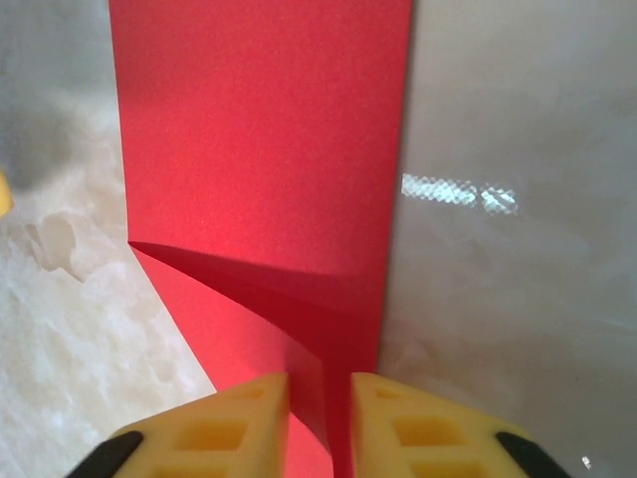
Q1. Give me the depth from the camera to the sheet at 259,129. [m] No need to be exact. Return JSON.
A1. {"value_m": 0.10}

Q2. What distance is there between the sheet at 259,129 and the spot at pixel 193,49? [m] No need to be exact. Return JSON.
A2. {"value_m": 0.03}

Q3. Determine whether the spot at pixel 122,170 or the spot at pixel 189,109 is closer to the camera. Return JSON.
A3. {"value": "spot at pixel 189,109"}

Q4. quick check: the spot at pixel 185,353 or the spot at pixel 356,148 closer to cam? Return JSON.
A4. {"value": "spot at pixel 356,148"}

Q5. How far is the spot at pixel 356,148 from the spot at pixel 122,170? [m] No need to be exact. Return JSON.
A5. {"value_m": 0.09}

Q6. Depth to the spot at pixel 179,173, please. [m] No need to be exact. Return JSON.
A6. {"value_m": 0.12}

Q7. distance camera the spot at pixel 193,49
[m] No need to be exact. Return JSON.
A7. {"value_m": 0.10}

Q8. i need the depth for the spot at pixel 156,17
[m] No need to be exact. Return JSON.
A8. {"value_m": 0.11}

